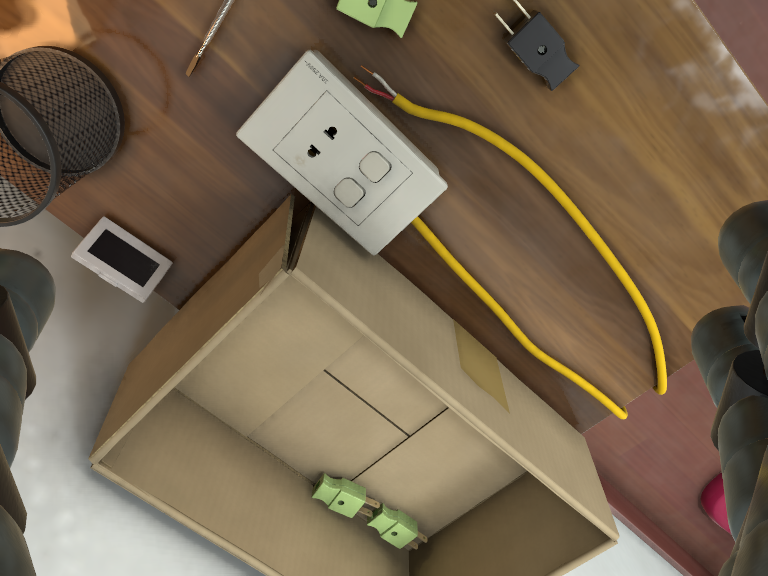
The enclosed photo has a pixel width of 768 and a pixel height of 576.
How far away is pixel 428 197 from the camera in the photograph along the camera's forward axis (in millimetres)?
402

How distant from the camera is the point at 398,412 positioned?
1.729 feet

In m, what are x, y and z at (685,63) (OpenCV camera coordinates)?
(0.189, -0.140, 0.395)

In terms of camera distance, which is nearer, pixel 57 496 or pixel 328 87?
pixel 328 87

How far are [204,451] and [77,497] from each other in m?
0.104

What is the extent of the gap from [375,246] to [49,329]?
10.43 inches

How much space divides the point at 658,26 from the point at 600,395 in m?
0.276

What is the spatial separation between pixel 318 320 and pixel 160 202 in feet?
0.466

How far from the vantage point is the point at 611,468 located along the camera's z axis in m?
1.225

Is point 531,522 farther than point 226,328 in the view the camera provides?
Yes

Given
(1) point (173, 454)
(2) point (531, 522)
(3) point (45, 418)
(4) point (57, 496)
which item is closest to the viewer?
(4) point (57, 496)

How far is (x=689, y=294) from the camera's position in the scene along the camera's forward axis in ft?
1.552

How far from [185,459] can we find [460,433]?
222mm

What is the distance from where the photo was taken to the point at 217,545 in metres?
0.454

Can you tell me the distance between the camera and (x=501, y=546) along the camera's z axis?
519mm

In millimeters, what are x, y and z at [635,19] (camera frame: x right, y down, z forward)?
(153, -163, 383)

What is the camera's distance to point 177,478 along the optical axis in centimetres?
46.0

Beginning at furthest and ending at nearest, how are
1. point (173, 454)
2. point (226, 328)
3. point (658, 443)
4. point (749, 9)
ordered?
1. point (658, 443)
2. point (749, 9)
3. point (173, 454)
4. point (226, 328)

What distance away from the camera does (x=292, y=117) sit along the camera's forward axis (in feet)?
1.243

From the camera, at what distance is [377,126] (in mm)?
381

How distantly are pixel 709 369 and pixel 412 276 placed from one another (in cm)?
35.0

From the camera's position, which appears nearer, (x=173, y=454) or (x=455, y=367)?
(x=455, y=367)

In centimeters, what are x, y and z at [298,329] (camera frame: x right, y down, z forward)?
(-6.6, 3.2, 48.7)
